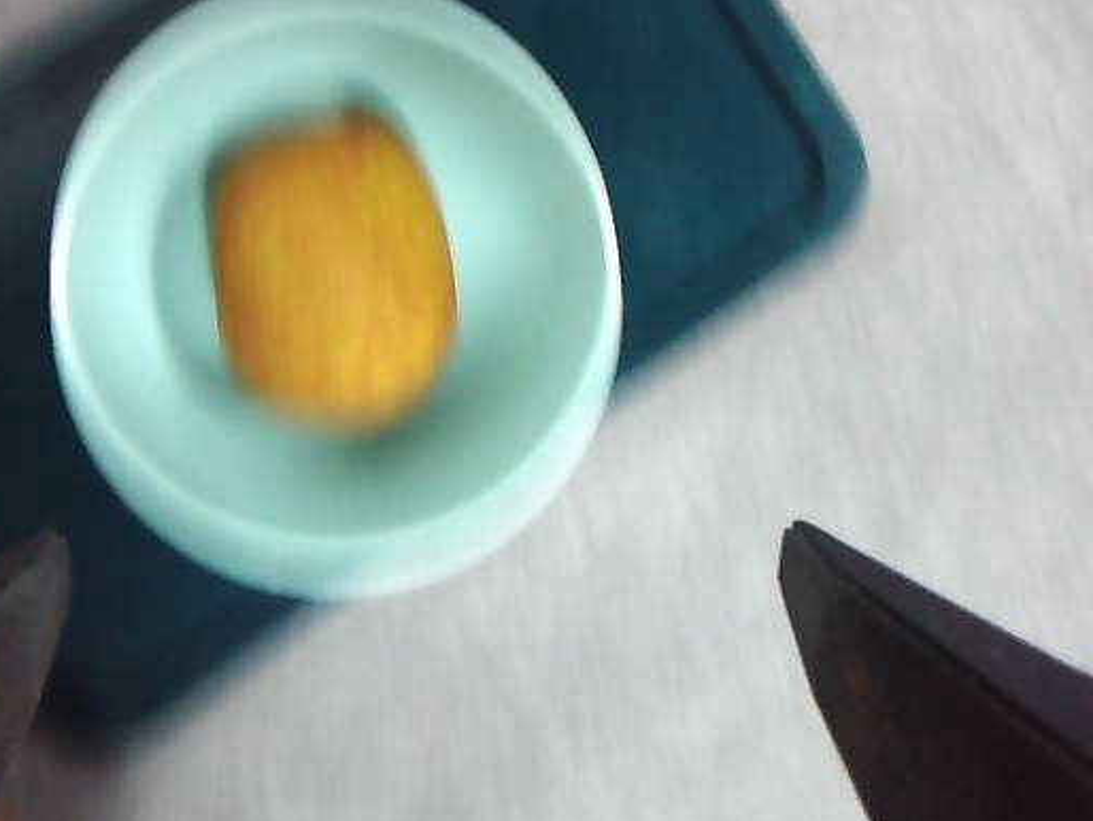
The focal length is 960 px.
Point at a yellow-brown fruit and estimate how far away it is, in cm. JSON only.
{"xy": [332, 266], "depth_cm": 22.3}
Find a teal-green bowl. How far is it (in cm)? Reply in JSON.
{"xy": [519, 237], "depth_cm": 24.9}
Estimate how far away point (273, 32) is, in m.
0.23
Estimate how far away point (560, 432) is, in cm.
23.3
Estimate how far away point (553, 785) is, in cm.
27.1
